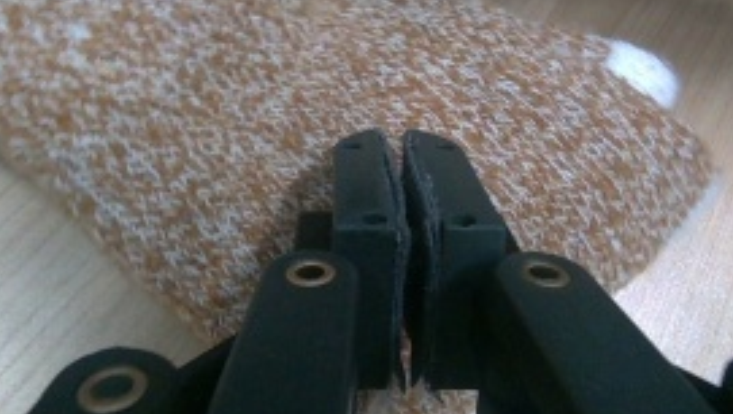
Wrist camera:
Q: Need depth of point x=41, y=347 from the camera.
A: 12.7 cm.
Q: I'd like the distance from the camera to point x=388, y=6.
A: 15.2 cm.
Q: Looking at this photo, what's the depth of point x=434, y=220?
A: 8.2 cm.
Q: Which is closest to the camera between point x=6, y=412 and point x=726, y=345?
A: Point x=6, y=412.
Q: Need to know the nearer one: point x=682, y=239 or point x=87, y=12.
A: Point x=87, y=12.
